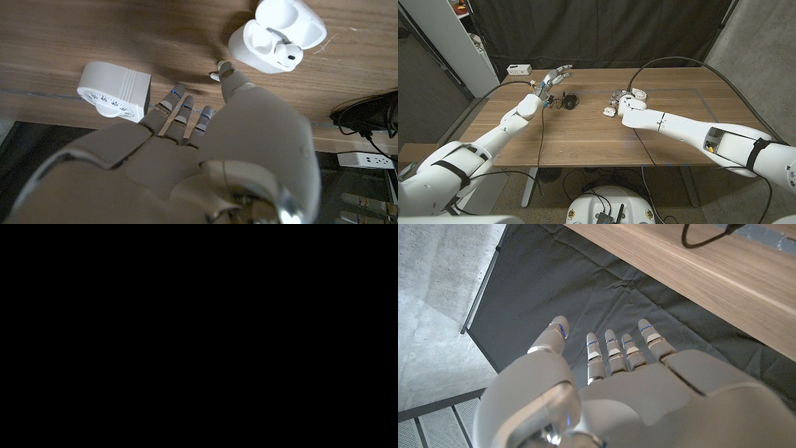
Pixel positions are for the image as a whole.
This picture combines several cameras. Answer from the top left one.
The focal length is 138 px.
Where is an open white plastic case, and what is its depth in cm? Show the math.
Pixel: (277, 37)
Edges: (255, 18), (302, 58)
Span in pixels = √((302 - 255)² + (58 - 18)²) = 62 px
Real span ≈ 4.7 cm
Distance from the camera = focal length × real span / span in pixels = 138 × 4.7 / 62 = 10.5 cm
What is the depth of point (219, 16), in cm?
11.0
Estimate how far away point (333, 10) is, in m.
0.100
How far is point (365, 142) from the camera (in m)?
0.397
